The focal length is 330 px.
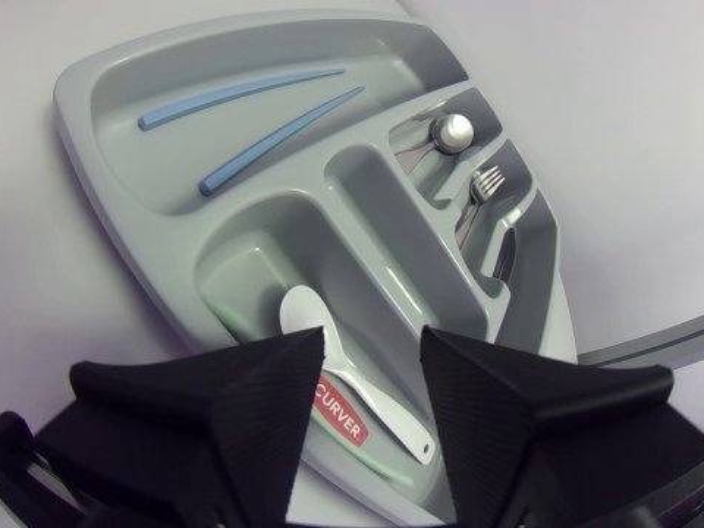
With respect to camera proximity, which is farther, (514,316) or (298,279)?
(514,316)

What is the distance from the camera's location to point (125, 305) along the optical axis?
10.3 centimetres

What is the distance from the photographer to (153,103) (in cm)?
12.3

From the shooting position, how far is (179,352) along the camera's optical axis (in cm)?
11.2

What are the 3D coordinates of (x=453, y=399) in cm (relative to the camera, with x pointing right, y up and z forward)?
(3.0, -4.1, 9.2)

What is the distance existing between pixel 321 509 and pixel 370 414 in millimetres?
55

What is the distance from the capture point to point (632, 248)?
49.5 cm

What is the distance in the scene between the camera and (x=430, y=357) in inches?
4.71

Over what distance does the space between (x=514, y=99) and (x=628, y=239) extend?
1.188 ft

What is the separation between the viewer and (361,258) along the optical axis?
134 millimetres

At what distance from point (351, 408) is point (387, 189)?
0.358 ft

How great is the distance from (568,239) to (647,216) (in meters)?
0.181

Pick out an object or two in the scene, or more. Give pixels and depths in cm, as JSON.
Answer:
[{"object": "metal fork", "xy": [486, 185], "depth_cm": 32.9}, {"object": "white plastic spoon", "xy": [305, 317], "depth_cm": 14.0}, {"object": "metal spoon", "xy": [451, 132], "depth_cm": 29.9}]

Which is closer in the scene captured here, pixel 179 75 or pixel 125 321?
pixel 125 321

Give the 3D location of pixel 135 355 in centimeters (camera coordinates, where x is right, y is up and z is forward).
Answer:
(-8.0, -3.4, 10.0)

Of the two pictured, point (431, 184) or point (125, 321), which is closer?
point (125, 321)

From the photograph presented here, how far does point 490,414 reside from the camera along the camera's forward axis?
0.213 ft

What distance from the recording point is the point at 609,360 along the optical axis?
414mm
